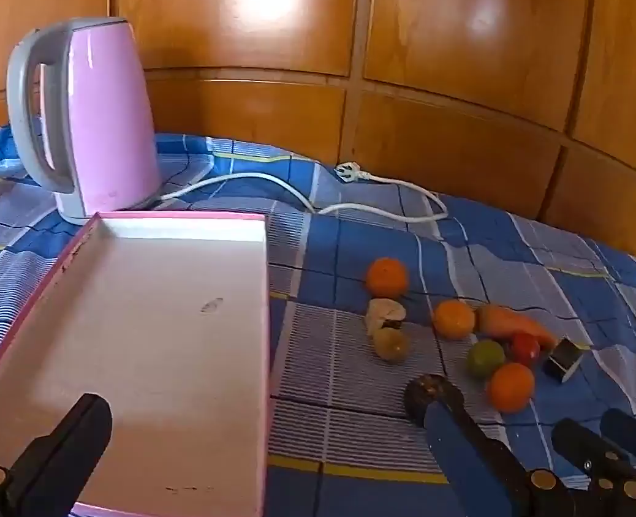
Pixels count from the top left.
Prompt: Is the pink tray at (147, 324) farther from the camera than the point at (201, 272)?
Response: Nope

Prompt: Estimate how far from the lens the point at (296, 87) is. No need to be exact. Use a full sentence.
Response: The camera is separated from the point at (296, 87) by 52 centimetres.

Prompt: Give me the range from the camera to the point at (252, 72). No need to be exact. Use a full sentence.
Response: The image puts the point at (252, 72) at a depth of 51 centimetres.

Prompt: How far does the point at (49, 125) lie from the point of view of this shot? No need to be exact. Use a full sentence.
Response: In camera coordinates, the point at (49, 125) has a depth of 30 centimetres.

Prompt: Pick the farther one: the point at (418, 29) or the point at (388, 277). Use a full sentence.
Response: Measured from the camera, the farther of the point at (418, 29) and the point at (388, 277) is the point at (418, 29).

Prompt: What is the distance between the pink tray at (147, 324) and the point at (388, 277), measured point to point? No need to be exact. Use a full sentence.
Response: A string stretched from the pink tray at (147, 324) to the point at (388, 277) would measure 21 centimetres.

